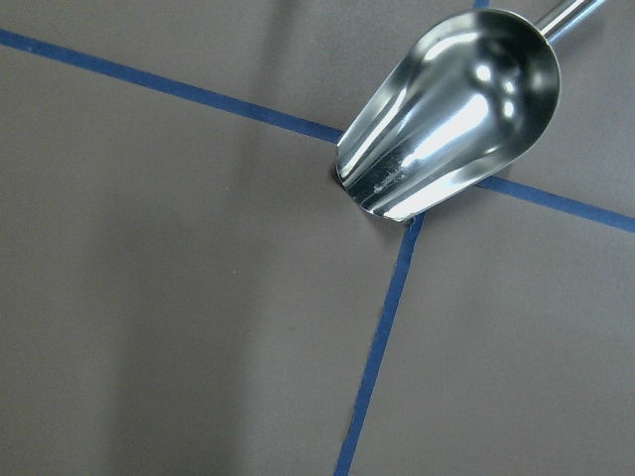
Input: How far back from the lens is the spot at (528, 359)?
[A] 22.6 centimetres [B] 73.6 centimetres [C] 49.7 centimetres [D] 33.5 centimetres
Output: D
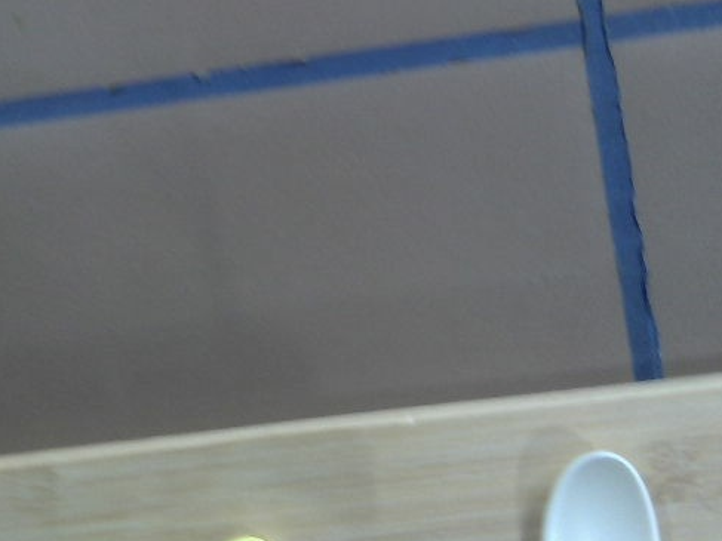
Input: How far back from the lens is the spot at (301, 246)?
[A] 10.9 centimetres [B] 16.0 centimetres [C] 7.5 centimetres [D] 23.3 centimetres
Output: D
